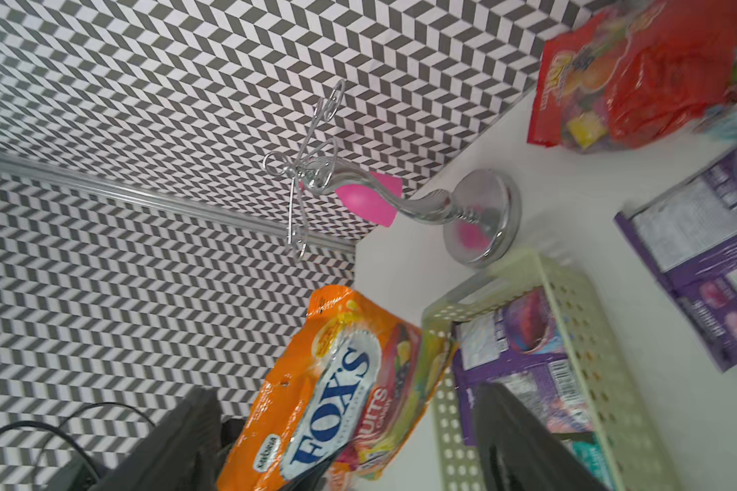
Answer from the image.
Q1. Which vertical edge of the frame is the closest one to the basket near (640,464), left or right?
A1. Right

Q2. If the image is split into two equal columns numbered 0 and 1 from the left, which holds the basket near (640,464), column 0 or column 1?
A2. Column 1

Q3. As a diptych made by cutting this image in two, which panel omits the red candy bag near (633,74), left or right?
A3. Left

